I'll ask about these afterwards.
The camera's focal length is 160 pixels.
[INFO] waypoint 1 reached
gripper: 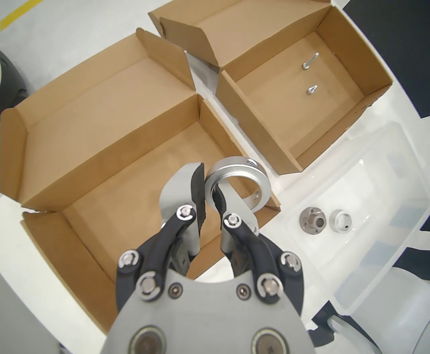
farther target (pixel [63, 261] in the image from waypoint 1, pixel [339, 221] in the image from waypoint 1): Pixel [339, 221] in the image from waypoint 1.
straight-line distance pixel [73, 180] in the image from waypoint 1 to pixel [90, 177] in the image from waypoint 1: 2.3 cm.
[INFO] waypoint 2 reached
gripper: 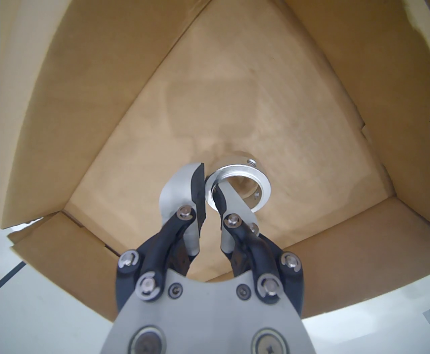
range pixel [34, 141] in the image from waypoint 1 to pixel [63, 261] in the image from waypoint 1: 22.9 cm.
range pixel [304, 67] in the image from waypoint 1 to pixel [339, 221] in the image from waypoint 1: 34.8 cm.
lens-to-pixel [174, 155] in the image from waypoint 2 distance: 14.4 cm.
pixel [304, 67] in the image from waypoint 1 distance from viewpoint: 34.0 cm.
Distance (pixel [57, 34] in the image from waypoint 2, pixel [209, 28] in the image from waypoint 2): 8.4 cm.
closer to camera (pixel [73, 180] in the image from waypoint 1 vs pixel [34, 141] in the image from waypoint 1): Pixel [73, 180] in the image from waypoint 1.
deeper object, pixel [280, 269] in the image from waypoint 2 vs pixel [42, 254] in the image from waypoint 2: Pixel [42, 254] in the image from waypoint 2.
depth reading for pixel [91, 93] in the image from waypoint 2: 9.9 cm.
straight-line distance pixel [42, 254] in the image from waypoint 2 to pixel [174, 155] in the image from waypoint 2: 19.1 cm.
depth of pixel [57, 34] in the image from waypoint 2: 6.3 cm.
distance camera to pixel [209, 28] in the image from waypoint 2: 10.0 cm.
